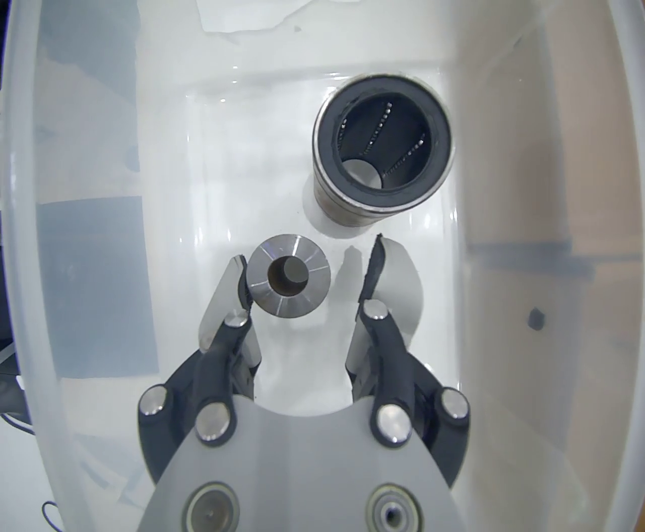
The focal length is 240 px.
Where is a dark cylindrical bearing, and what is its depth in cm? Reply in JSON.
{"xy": [384, 148], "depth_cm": 11.9}
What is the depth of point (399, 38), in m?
0.13
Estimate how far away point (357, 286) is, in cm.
15.6
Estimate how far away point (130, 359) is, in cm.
16.5
